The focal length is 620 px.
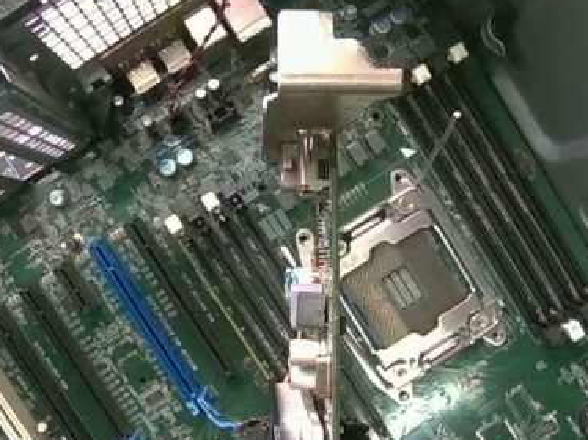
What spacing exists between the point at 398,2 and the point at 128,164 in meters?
0.156

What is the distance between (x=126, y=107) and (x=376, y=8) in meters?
0.133

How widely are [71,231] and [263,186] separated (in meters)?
0.098

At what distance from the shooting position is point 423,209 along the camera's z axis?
30.9 centimetres

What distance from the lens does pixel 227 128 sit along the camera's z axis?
309 millimetres

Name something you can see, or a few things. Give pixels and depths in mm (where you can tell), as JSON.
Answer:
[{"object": "processor socket", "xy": [411, 286], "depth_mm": 310}, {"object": "green motherboard", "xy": [505, 425], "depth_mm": 313}, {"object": "graphics card", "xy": [305, 315]}, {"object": "silver metal bracket", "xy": [337, 55]}]

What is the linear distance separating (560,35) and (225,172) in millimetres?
157

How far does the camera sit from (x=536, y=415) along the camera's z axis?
31.4 cm

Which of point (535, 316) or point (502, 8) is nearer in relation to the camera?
point (502, 8)

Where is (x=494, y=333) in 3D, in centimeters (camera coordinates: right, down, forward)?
(10.1, 5.8, 31.3)

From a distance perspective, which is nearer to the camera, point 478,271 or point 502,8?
point 502,8

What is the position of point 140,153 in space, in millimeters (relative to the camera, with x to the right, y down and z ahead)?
(-76, -33, 307)

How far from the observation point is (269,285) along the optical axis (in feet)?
0.997

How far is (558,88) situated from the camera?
27.7cm

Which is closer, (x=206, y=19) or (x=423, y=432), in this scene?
(x=206, y=19)

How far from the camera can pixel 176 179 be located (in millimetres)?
307

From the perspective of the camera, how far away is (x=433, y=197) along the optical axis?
0.313m

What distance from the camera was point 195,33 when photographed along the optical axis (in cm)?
28.3
